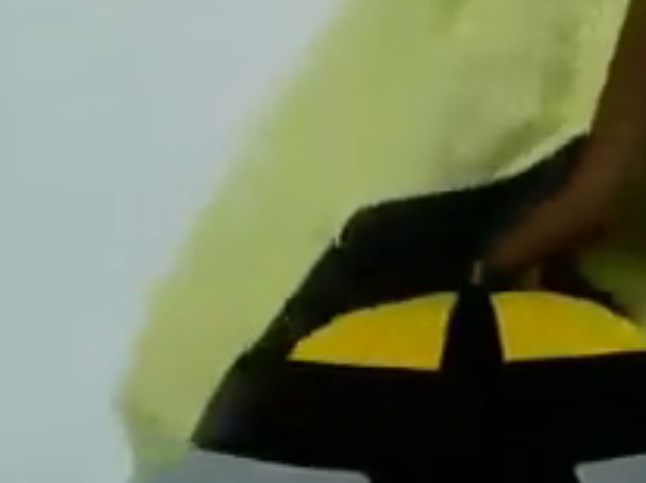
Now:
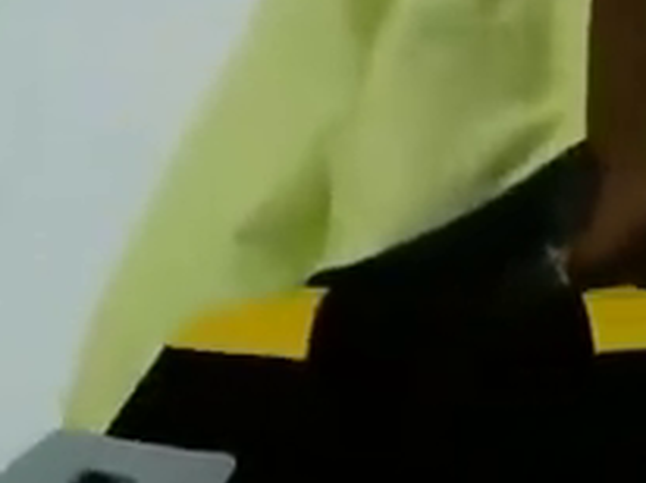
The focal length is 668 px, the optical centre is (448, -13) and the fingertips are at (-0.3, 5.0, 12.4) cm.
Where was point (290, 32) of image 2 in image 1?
[382, 43]
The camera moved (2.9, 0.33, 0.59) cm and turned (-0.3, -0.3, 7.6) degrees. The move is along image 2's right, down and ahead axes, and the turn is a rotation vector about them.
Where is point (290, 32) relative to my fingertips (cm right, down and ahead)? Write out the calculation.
Same point in image 1: (382, 43)
Lens distortion: small
Corrected for the turn = (382, 43) rotated by (0.3, 0.3, -7.6) degrees = (393, 47)
Disparity in x = 393 − 290 = 103 px
Pixels from centre = 393 − 448 = -55 px
Depth = (focal length × move right − pixels from centre × move ahead) ÷ disparity = (668 × 2.9 − (-55) × 0.59) ÷ 103 = (1937.2 − (-32.45)) ÷ 103 = 1969.65 ÷ 103 = 19.1 cm
Right of the camera = (x − centre x) × depth ÷ focal length = (290 − 448) × 19.1 ÷ 668 = -4.5 cm
Down from the camera = (y − centre y) × depth ÷ focal length = (32 − (-13)) × 19.1 ÷ 668 = 1.3 cm
Offset = (right, down, depth) − fingertips = (-4.5, 1.3, 19.1) − (-0.3, 5.0, 12.4) = (-4.2, -3.7, 6.7) cm
Would closing now pinch that exact spot? no
